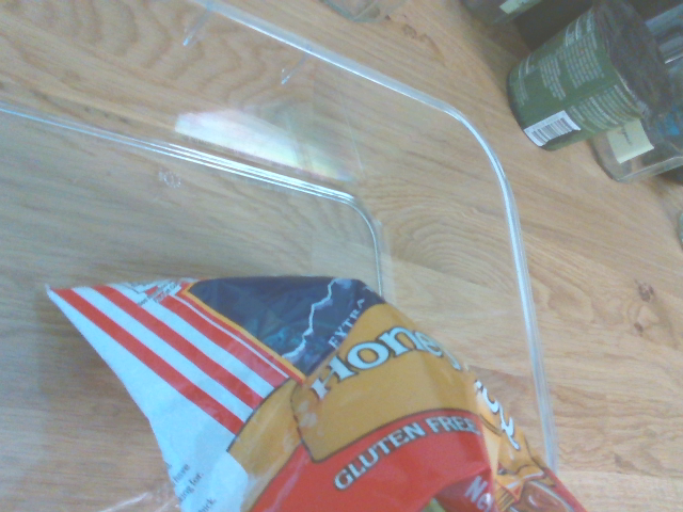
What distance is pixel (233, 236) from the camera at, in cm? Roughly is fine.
About 28 cm.
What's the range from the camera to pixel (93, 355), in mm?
Its depth is about 232 mm.
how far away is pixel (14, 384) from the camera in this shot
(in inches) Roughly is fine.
Close to 8 in.
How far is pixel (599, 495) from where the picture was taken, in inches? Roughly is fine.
Somewhere near 16 in.
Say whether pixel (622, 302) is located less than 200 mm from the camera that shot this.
No
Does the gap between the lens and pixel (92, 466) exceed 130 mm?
Yes
